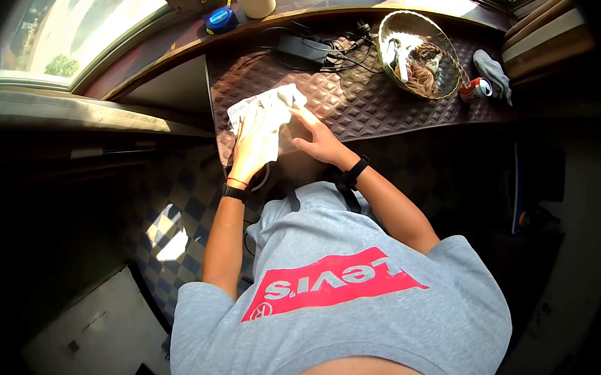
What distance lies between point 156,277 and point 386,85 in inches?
96.93

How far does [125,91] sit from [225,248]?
24.03 inches

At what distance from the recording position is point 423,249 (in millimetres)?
360

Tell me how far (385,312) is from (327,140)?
1.145 ft

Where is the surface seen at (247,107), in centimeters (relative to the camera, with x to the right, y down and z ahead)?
(-13.6, -20.3, 50.7)

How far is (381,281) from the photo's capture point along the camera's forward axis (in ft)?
0.776

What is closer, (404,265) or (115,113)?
(404,265)

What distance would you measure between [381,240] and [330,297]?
0.167 meters

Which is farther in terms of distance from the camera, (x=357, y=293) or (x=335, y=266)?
(x=335, y=266)

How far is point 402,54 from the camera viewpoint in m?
0.424

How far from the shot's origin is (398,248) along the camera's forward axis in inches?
12.69

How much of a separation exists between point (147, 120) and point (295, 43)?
1.758ft

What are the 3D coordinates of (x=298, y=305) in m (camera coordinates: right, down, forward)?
(-0.002, 0.145, 0.235)

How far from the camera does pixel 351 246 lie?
325 millimetres

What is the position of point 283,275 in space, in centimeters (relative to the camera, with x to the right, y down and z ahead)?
(-2.6, 13.2, 30.2)

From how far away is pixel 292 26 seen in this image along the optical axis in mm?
439

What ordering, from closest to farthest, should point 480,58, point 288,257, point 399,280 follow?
1. point 399,280
2. point 288,257
3. point 480,58

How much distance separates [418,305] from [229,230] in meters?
0.373

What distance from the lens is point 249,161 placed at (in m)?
0.468

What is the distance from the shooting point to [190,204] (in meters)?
1.519

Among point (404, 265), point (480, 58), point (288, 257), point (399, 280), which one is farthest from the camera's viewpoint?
point (480, 58)

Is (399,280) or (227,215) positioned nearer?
(399,280)

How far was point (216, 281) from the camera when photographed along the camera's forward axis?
0.367 metres
